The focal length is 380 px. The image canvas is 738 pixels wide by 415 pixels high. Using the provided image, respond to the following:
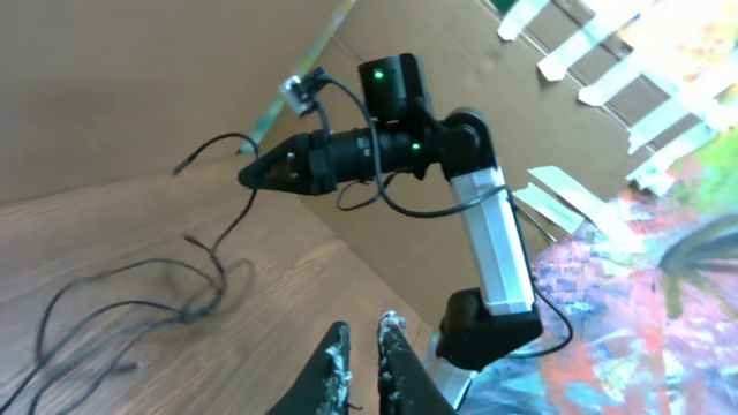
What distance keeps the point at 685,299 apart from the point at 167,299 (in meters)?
1.164

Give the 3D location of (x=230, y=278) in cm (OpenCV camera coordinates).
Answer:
(-29.5, 14.8, 78.7)

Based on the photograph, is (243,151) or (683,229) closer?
(683,229)

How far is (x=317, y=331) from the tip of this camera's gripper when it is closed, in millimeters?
789

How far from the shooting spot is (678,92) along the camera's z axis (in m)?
0.803

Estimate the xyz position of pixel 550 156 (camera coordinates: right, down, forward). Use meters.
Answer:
(0.446, -0.128, 0.922)

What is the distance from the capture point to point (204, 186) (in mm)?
938

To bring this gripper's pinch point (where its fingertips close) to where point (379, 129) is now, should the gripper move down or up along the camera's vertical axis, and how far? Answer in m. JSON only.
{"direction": "up", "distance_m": 0.121}

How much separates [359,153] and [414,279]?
0.790 meters

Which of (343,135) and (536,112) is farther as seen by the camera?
(536,112)

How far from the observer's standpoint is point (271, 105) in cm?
107.6

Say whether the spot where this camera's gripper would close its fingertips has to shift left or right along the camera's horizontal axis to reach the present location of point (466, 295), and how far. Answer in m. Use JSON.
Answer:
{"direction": "right", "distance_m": 0.127}

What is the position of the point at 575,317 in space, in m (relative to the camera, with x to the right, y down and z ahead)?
(0.560, 0.298, 1.012)

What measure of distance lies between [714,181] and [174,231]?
1182 mm

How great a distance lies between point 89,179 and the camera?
2.331ft

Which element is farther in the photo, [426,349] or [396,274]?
[396,274]

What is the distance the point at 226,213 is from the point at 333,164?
0.618 meters

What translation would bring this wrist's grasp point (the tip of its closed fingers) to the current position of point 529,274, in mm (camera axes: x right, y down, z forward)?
(187, 44, 340)

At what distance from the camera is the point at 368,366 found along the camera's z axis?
0.862 m

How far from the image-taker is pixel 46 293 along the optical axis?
547 millimetres

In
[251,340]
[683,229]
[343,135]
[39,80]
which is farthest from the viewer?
[683,229]

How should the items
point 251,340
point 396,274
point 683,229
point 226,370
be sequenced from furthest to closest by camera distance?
point 396,274, point 683,229, point 251,340, point 226,370

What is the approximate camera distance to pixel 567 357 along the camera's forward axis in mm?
1049

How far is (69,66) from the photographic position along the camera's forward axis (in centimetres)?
51.8

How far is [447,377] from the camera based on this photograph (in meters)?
0.460

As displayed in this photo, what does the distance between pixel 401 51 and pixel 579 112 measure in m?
0.459

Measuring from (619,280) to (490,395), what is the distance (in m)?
0.523
